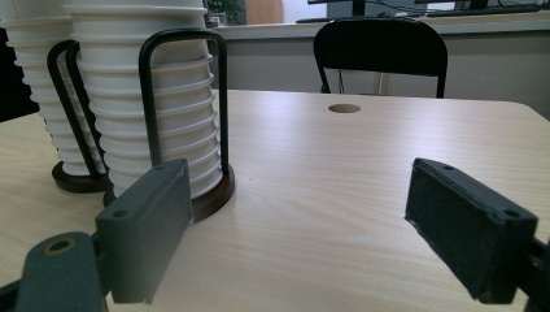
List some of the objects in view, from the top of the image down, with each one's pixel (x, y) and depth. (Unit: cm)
white paper cup stack: [33, 29], 20.5 cm
white paper cup stack: [110, 34], 15.6 cm
black folding chair: [391, 46], 86.3 cm

